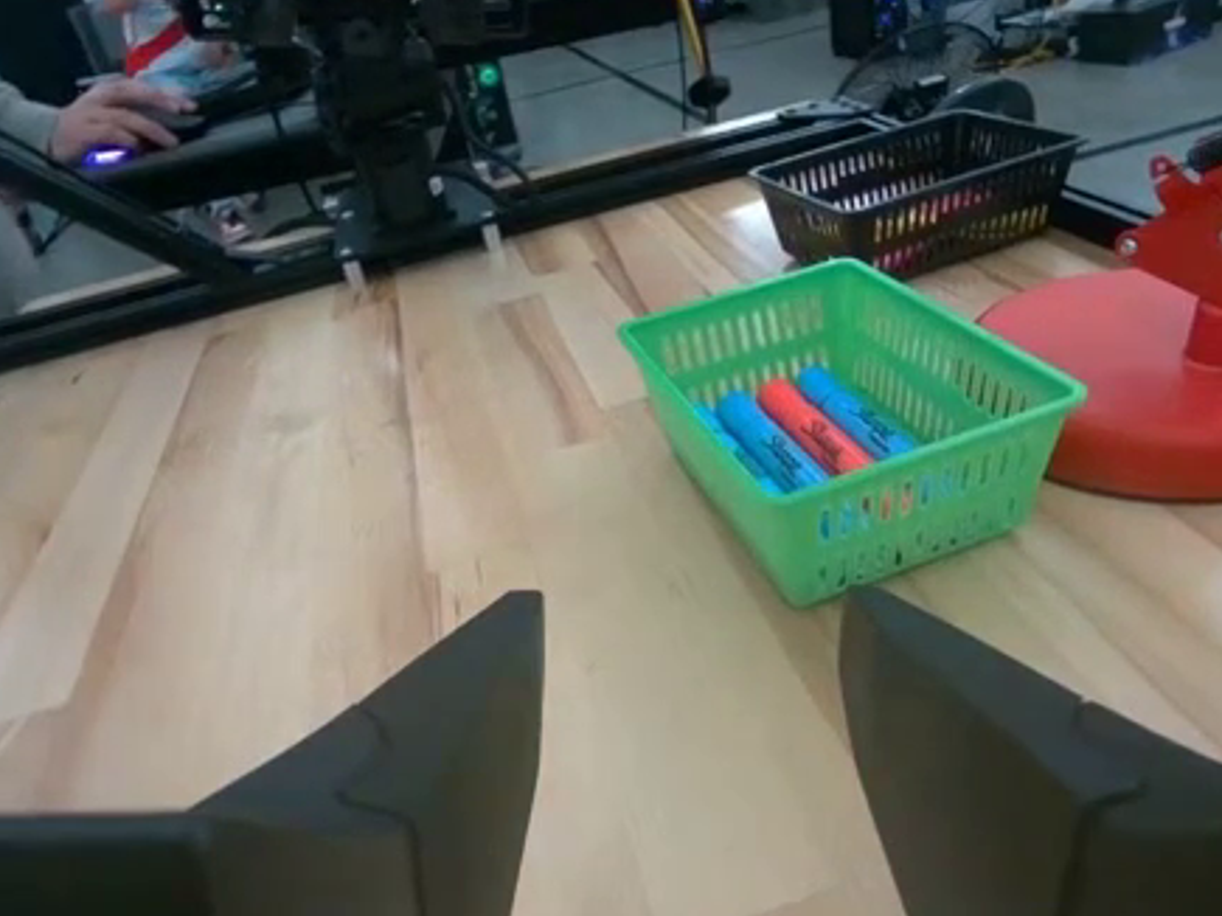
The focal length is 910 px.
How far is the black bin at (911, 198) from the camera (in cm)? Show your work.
True span ≈ 16.6 cm
Edges: (780, 237), (1074, 152)
Span in the image = √((1074 − 780)² + (237 − 152)²) = 306 px
Depth = focal length × true span ÷ span in the image = 910 × 16.6 ÷ 306 = 49.4 cm
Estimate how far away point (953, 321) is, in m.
0.336
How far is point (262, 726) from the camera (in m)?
0.309
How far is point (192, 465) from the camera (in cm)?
48.6
